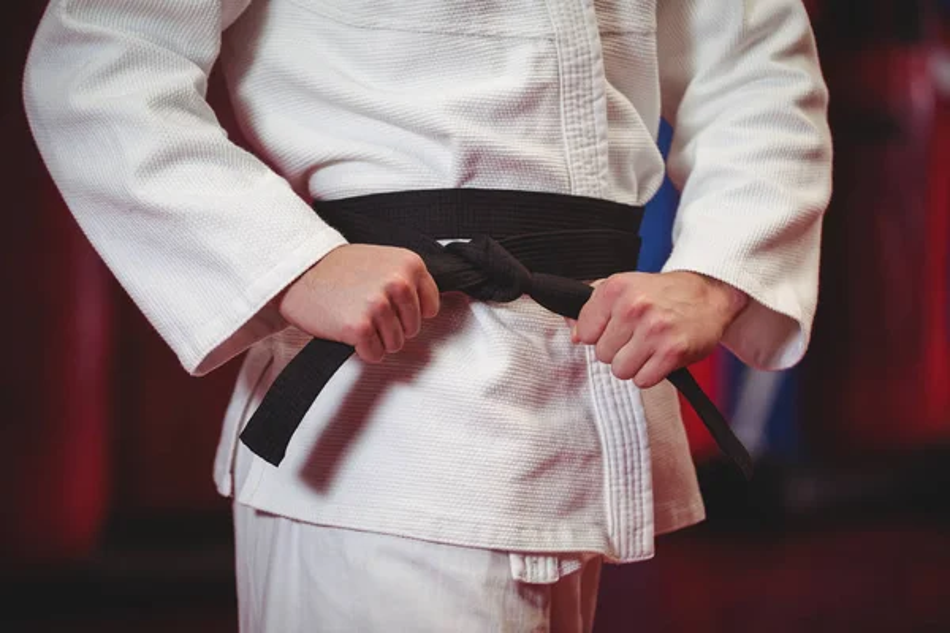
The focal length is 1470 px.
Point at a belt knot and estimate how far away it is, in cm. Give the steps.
Pixel: (493, 269)
Endpoints: (452, 242), (529, 293)
Span in the image = √((529 − 452)² + (293 − 242)²) = 92 px
True span ≈ 7.7 cm
Depth = focal length × true span ÷ span in the image = 1470 × 7.7 ÷ 92 = 123.0 cm
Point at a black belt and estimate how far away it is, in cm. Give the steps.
Pixel: (483, 274)
Endpoints: (284, 369), (635, 246)
Span in the image = √((635 − 284)² + (369 − 246)²) = 372 px
True span ≈ 32.2 cm
Depth = focal length × true span ÷ span in the image = 1470 × 32.2 ÷ 372 = 127.2 cm
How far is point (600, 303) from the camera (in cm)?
120.4
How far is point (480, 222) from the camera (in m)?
1.275
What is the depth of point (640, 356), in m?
1.203
